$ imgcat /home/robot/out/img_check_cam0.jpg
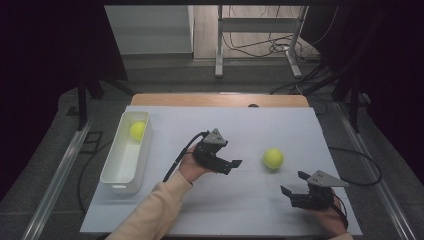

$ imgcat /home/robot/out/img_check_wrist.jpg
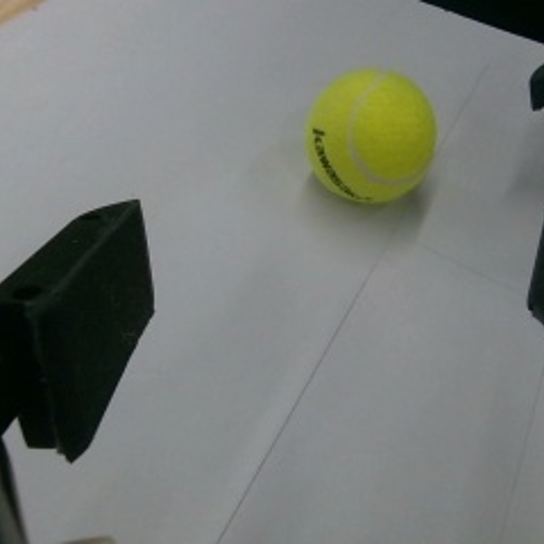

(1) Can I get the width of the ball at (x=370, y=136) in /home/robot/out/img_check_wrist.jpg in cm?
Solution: 6.3
